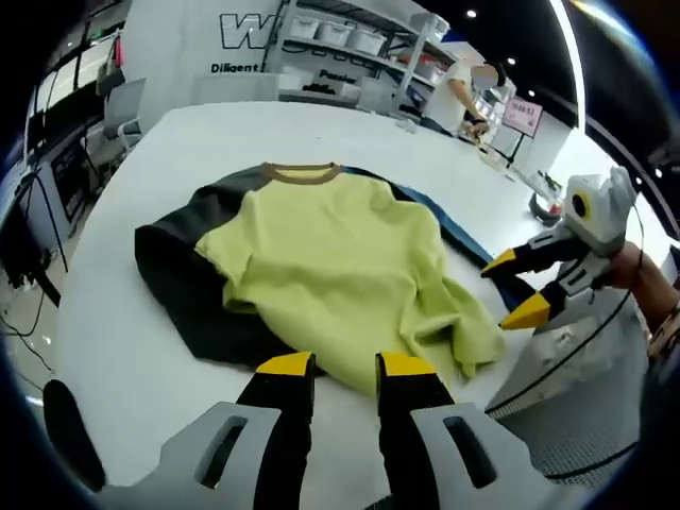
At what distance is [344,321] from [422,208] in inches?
8.24

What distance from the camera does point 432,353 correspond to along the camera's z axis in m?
0.176

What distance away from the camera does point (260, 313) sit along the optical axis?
147 mm

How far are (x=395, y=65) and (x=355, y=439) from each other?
2.857 metres

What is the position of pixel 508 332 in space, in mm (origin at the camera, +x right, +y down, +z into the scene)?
(207, 98, 217)

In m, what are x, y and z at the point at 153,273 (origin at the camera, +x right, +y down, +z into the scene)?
(-0.161, 0.016, 0.139)

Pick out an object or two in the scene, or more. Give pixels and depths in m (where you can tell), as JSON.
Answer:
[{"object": "white table", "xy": [117, 361]}, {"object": "yellow shirt", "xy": [340, 266]}, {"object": "dark template", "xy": [181, 287], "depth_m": 0.142}]

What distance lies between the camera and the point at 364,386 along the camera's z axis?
13.6 cm

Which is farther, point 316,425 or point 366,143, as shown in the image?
point 366,143

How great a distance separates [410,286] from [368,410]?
0.358ft

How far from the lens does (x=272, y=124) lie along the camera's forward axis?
20.66 inches

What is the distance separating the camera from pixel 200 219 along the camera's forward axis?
190 millimetres

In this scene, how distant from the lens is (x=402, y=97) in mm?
2115

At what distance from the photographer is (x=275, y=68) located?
145.1 centimetres

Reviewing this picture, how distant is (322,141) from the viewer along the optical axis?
491 millimetres

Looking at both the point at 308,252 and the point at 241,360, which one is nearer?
the point at 241,360

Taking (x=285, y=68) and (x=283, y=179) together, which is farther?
(x=285, y=68)

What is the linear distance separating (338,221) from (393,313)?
0.139m
